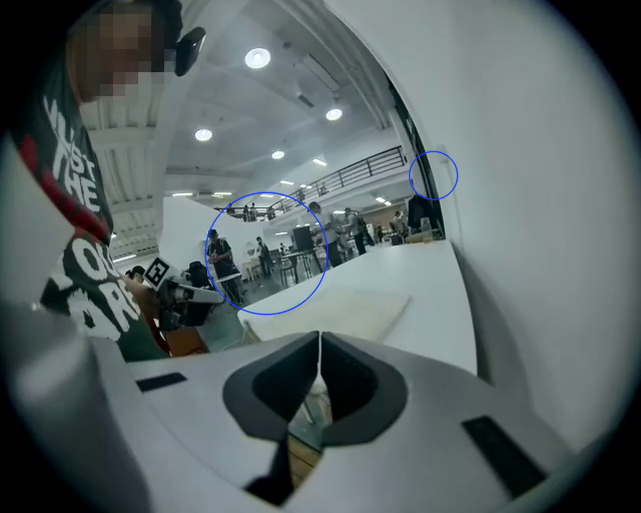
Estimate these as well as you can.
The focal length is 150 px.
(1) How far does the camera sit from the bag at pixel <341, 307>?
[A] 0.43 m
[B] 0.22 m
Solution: A
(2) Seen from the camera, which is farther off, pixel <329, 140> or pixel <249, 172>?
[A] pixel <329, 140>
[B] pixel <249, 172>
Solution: B
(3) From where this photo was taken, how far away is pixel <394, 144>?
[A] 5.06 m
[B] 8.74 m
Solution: A
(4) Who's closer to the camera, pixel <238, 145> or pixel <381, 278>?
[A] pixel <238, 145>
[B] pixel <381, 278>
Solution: B
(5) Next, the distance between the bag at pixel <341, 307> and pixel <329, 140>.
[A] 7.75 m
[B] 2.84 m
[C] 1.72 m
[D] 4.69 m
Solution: A
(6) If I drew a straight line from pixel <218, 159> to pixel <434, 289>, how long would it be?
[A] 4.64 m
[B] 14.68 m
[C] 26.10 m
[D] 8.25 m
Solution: D
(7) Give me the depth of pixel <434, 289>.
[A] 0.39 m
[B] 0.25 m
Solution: A
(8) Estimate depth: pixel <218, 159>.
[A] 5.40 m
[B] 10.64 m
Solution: A
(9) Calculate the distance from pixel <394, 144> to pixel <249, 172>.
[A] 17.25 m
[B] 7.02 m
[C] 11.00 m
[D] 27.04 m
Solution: B
